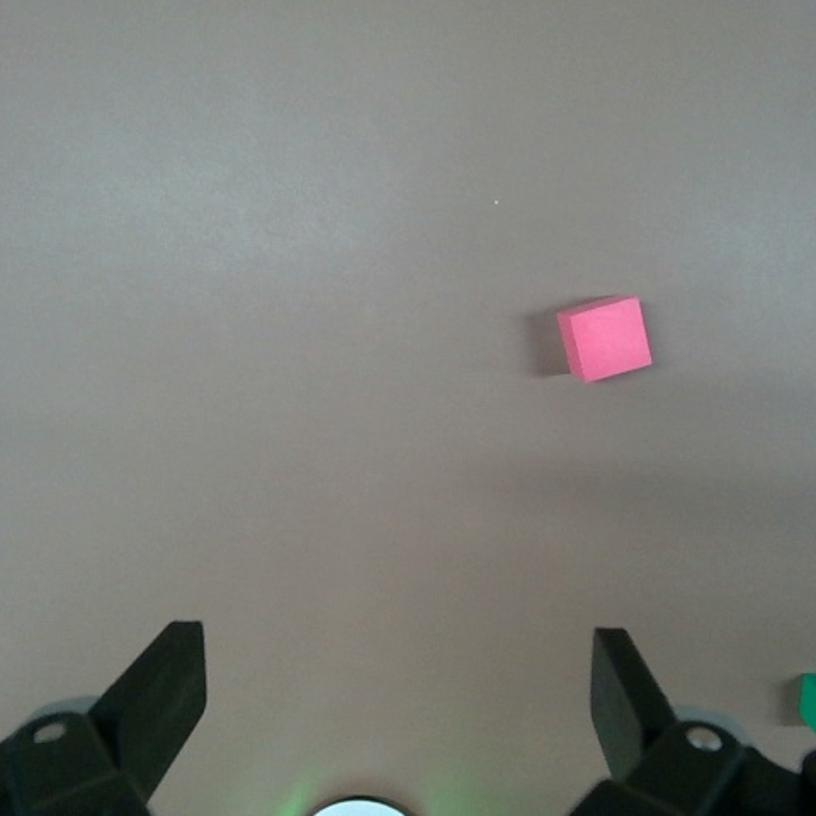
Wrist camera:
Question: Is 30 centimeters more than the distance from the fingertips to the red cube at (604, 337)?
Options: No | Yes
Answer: No

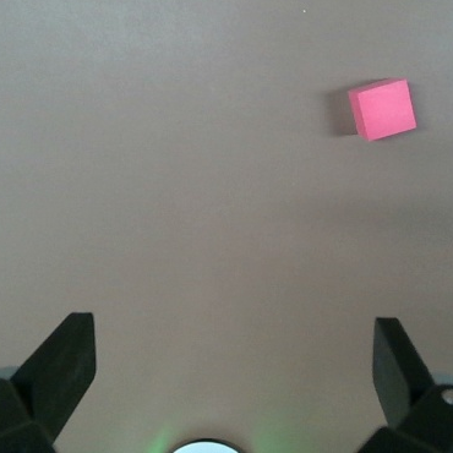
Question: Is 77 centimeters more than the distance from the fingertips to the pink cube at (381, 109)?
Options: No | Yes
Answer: Yes

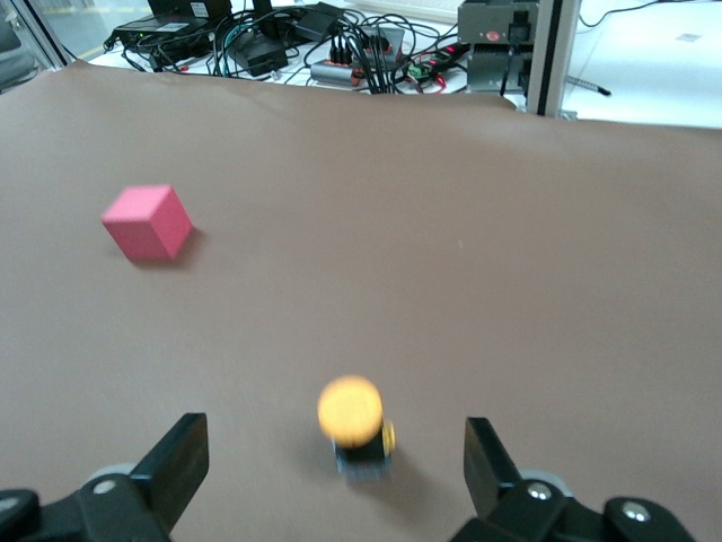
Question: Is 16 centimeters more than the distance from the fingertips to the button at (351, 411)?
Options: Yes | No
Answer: Yes

